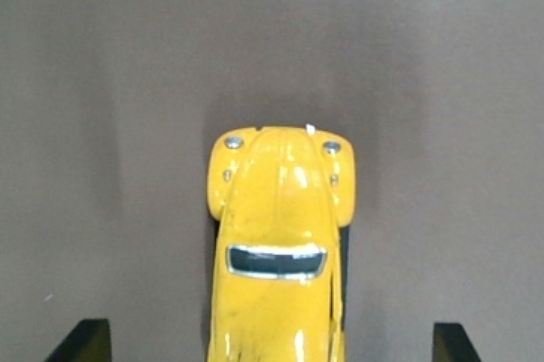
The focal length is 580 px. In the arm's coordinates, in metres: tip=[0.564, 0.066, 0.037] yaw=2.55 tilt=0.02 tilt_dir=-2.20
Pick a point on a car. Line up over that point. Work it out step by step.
Car: pixel (274, 282)
Spot straight below the gripper: (278, 328)
Error right in the image ≈ 0.000 m
Error up in the image ≈ 0.014 m
Image right, in the arm's axes = (cos(yaw), sin(yaw)) = (cos(2.55), sin(2.55)) = (-0.830, 0.558)
Image up, in the arm's axes = (-sin(yaw), cos(yaw)) = (-0.558, -0.830)
Move = error right × image right + error up × image up = 0.000 × (-0.830, 0.558) + 0.014 × (-0.558, -0.830) = (-0.008, -0.012) m
Target = tip + move = (0.564, 0.066) + (-0.008, -0.012) = (0.556, 0.054) m
Distance to move = √((-0.008)² + (-0.012)²) = 0.014 m
Lined up already (within 0.02 m)? 0.014 < 0.02, so yes
